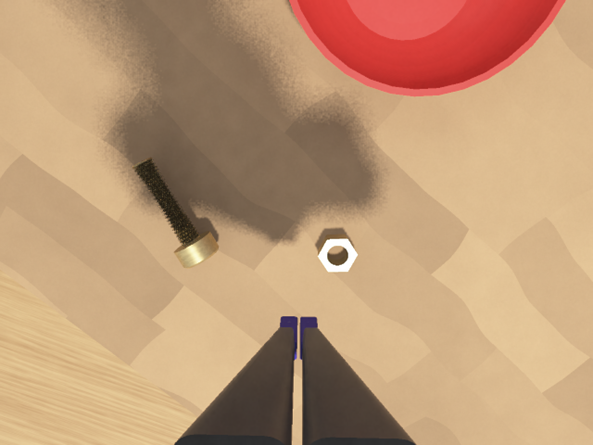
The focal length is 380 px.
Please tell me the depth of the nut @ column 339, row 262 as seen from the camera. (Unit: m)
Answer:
approx. 0.219m
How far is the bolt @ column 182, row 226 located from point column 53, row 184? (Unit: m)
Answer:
approx. 0.081m
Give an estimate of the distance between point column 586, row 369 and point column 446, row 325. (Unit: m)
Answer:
approx. 0.098m
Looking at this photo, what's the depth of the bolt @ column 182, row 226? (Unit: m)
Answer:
approx. 0.205m
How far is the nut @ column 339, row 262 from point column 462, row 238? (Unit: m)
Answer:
approx. 0.074m
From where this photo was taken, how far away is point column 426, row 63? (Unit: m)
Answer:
approx. 0.181m
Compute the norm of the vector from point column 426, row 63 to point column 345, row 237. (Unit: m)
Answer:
approx. 0.098m
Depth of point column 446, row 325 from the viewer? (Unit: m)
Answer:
approx. 0.236m
